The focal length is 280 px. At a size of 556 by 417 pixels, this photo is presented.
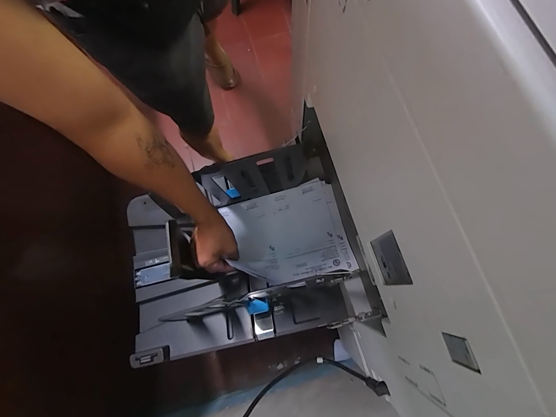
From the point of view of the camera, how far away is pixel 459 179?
0.156 metres

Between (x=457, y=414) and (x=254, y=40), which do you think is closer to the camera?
(x=457, y=414)

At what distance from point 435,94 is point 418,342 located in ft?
0.756

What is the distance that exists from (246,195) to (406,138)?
1.574 ft

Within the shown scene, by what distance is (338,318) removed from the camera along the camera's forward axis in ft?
1.860

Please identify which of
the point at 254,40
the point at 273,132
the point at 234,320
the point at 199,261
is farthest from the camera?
the point at 254,40

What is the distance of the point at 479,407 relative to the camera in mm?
196

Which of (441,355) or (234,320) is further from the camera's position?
(234,320)

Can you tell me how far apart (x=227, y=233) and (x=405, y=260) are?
0.322m

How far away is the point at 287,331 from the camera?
57.1cm

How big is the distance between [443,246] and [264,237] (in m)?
0.486

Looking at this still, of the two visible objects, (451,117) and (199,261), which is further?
(199,261)

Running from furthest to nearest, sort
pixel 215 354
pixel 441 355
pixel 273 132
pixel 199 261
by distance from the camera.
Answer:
1. pixel 273 132
2. pixel 215 354
3. pixel 199 261
4. pixel 441 355

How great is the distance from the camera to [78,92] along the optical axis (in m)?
0.246

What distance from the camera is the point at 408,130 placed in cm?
19.2

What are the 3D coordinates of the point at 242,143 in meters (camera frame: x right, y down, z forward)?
(-0.160, -0.286, 1.239)

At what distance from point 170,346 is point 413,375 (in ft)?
1.573

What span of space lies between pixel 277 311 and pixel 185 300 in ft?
0.831

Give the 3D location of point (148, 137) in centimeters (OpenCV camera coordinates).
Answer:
(-16.5, -9.0, 35.4)

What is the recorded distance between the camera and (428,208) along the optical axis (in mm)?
194

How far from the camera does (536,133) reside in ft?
0.343

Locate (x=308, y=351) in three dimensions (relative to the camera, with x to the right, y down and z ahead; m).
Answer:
(0.104, 0.487, 0.950)

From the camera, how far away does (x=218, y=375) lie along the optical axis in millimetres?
954
